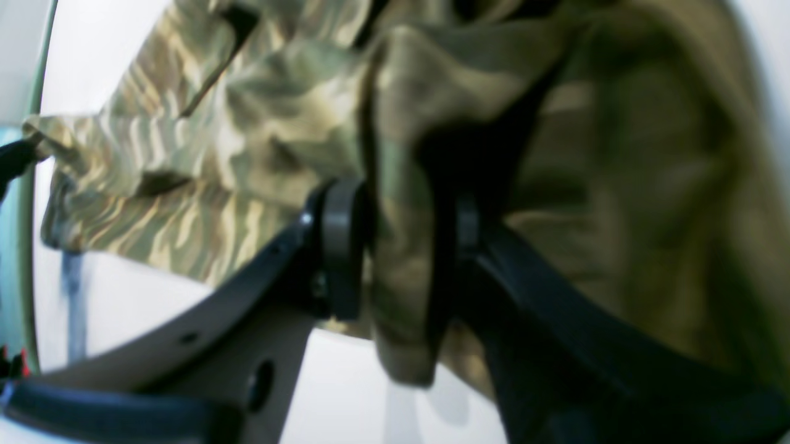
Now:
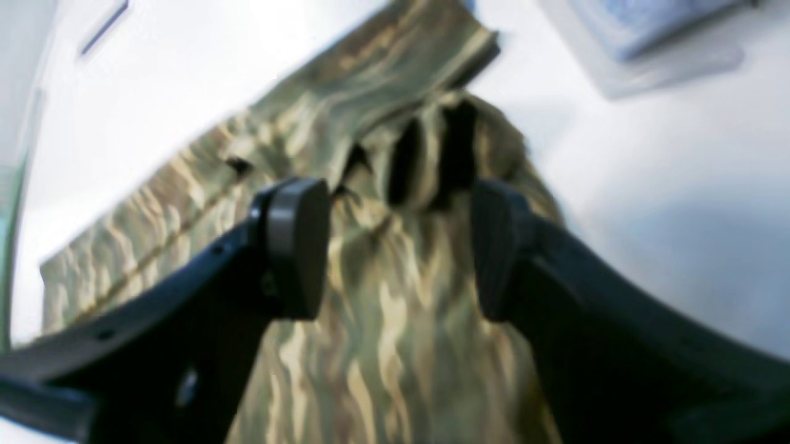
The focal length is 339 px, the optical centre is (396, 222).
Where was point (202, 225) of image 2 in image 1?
[201, 107]
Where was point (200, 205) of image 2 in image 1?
[197, 86]
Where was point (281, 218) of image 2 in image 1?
moved
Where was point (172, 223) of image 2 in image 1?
[170, 111]
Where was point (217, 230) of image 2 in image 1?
[218, 114]
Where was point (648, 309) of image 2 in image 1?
on the gripper
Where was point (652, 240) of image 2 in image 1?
out of view
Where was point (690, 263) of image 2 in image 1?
out of view
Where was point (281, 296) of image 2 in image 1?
on the gripper
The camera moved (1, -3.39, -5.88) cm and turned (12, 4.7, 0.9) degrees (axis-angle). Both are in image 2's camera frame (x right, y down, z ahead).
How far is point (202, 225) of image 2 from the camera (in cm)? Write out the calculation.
In image 1: (201, 107)
Lens distortion: small
Without the rotation = (201, 107) rotated by (-12, -4.7, -0.9) degrees = (171, 181)
Disparity in y = 181 − 225 = -44 px
Pixels from centre = 181 − 222 = -41 px
Depth = (focal length × move down − pixels from centre × move ahead) ÷ disparity = (339 × (-3.39) − (-41) × (-5.88)) ÷ (-44) = (-1149.21 − 241.08) ÷ (-44) = -1390.29 ÷ (-44) = 31.6 cm
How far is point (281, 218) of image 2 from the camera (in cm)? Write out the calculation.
In image 1: it moved, so can't triangulate
Depth by eye ≈ 8.1 cm
